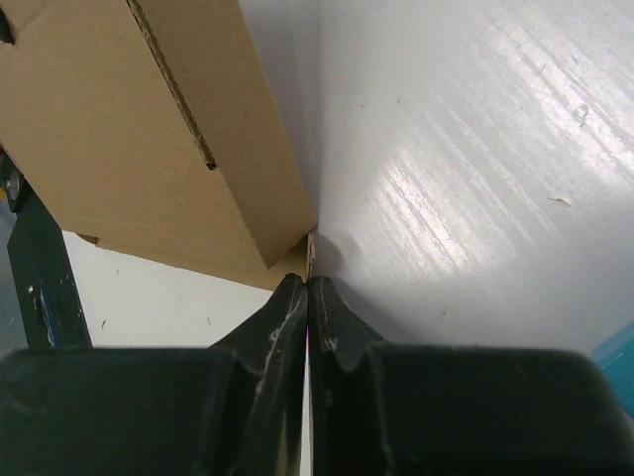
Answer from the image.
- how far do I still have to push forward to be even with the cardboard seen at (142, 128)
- Approximately 0.031 m
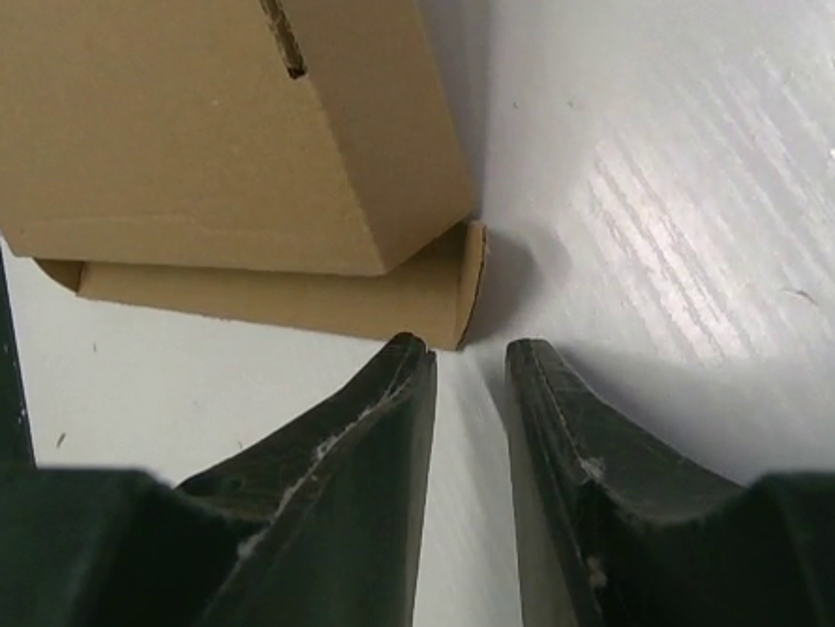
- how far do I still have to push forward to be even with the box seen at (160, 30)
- Approximately 0.051 m
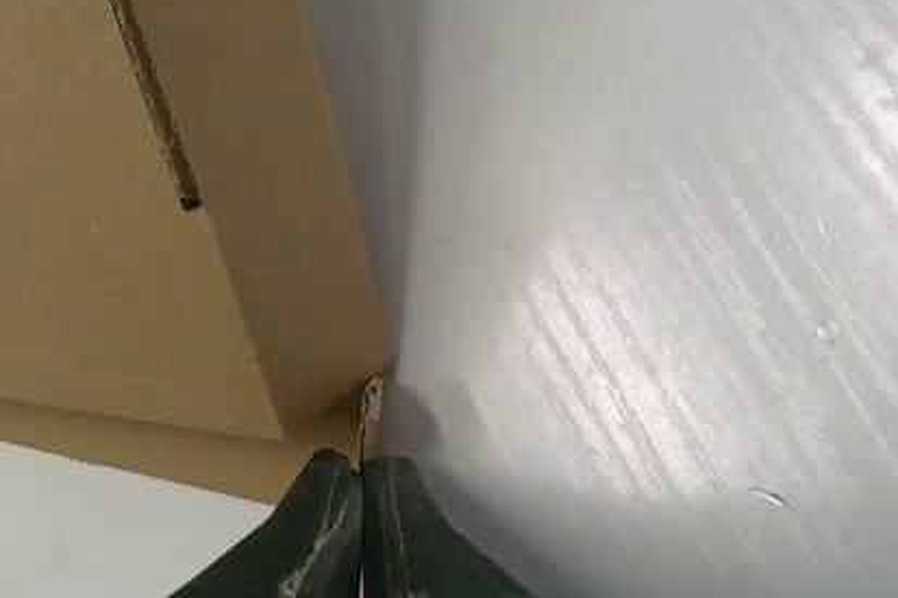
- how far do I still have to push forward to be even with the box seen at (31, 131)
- Approximately 0.049 m
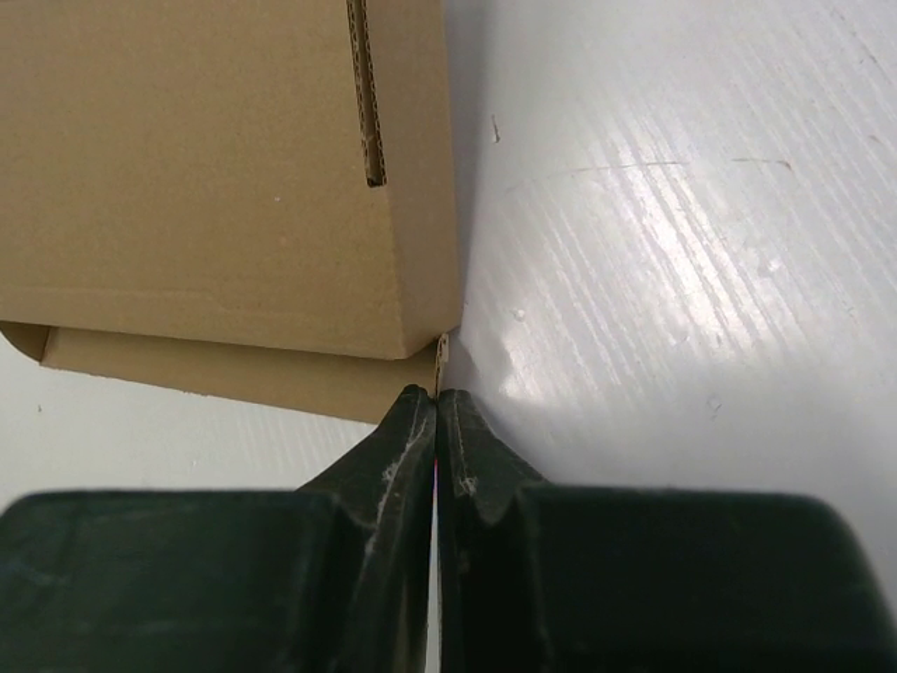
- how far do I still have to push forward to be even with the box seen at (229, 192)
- Approximately 0.040 m
